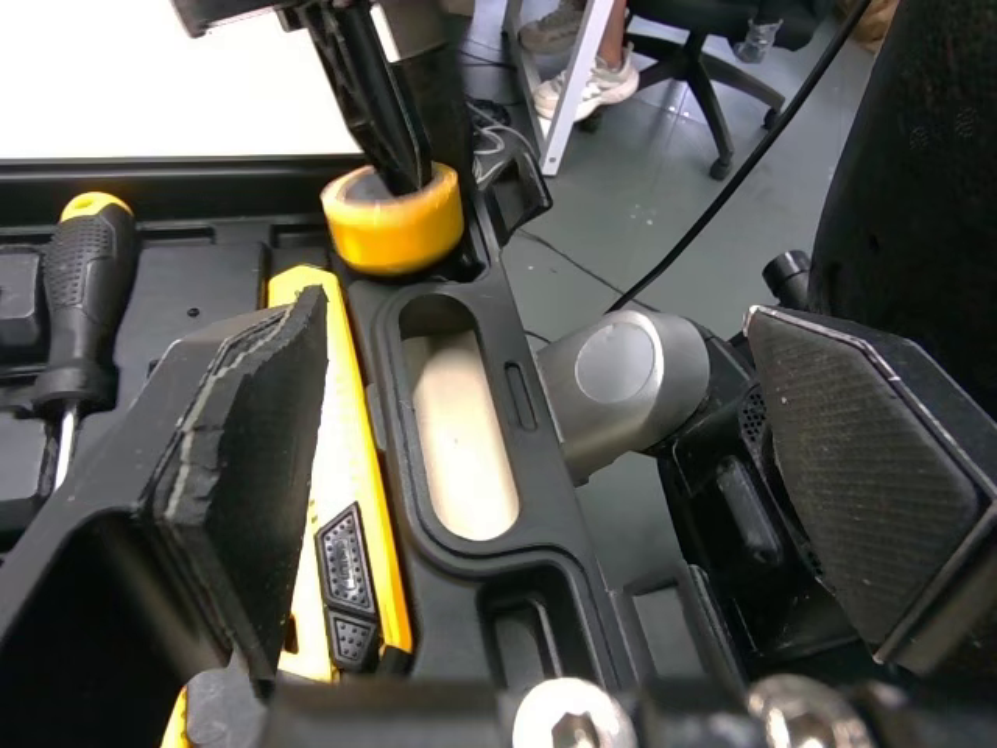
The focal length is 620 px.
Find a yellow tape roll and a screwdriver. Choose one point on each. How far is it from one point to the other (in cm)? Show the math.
Yellow tape roll: at (385, 234), depth ~ 21.6 cm
Screwdriver: at (91, 256), depth ~ 20.9 cm
Gap in the image plane ~ 10.1 cm
Depth gap = 21.6 - 20.9 = 0.7 cm
Distance = sqrt(gap in the image plane**2 + depth gap**2) = sqrt(10.1**2 + 0.7**2) = 10.1 cm
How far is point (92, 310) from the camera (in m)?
0.200
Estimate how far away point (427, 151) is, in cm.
21.5
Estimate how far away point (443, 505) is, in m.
0.182
